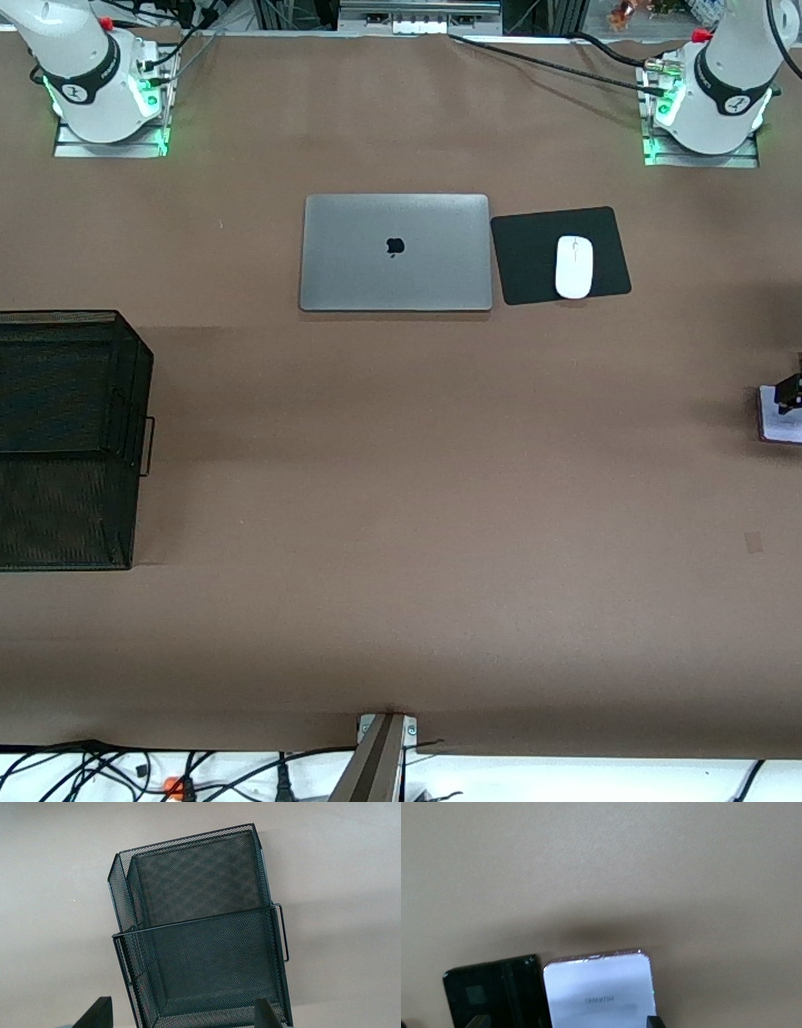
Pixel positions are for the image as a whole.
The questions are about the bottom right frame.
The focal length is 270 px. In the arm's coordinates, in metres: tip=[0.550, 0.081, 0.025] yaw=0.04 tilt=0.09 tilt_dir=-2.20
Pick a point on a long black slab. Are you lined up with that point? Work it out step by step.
Long black slab: at (497, 1006)
Going straight down, the gripper lands at: (572, 1005)
Gap right in the picture ≈ -0.055 m
Gap up in the picture ≈ -0.004 m
Picture right, in the arm's axes = (cos(yaw), sin(yaw)) = (cos(0.04), sin(0.04)) = (0.999, 0.040)
Picture up, in the arm's axes = (-sin(yaw), cos(yaw)) = (-0.040, 0.999)
Move = gap right × picture right + gap up × picture up = -0.055 × (0.999, 0.040) + (-0.004) × (-0.040, 0.999) = (-0.055, -0.006) m
Goal = tip + move = (0.550, 0.081) + (-0.055, -0.006) = (0.495, 0.075) m
Length of the move = √((-0.055)² + (-0.006)²) = 0.055 m
Lined up (within 0.02 m)? 0.055 ≥ 0.02, so no
